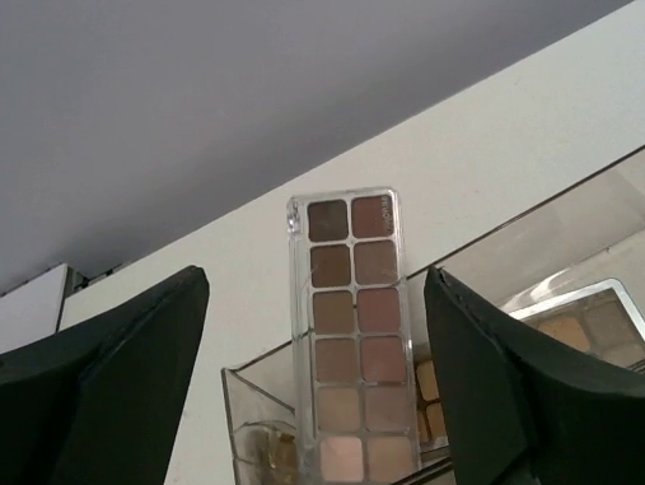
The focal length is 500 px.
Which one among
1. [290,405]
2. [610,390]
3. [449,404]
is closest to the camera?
[610,390]

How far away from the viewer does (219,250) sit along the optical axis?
1.299 feet

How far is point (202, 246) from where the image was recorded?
40.8 centimetres

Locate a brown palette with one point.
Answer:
(351, 339)

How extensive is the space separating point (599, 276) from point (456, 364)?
16.7 cm

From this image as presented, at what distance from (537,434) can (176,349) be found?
0.284 feet

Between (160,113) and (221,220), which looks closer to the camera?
(160,113)

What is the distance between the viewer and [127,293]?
16.53 inches

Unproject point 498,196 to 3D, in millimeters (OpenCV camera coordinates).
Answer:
(107, -28, 299)

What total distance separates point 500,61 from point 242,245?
25.6cm

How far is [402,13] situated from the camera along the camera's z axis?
1.176 ft

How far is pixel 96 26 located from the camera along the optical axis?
331 millimetres

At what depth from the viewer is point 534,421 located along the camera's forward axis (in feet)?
0.230

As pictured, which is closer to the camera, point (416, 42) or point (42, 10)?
point (42, 10)

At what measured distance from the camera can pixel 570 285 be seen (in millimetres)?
245

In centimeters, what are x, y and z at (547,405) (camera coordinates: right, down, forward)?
(3.0, 2.2, 6.6)

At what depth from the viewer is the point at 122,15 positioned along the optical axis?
32.9 centimetres

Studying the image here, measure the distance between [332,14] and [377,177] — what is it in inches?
4.78
